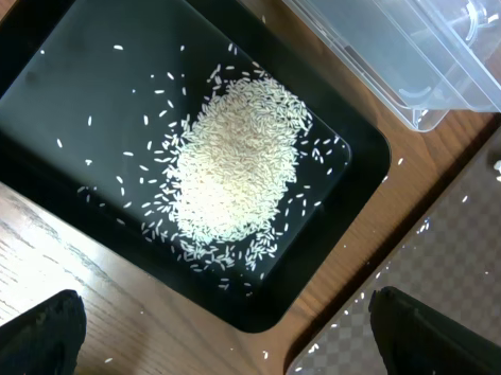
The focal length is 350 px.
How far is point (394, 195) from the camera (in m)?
0.321
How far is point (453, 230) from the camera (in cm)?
33.5
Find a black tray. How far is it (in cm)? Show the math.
Position in the image: (47, 76)
Edges: (4, 19), (344, 231)
Apparent span = √((344 − 4)² + (231 − 19)²) = 401 px
Real span ≈ 27.7 cm
Depth = focal length × real span ÷ apparent span = 350 × 27.7 ÷ 401 = 24.2 cm
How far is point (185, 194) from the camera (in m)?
0.276
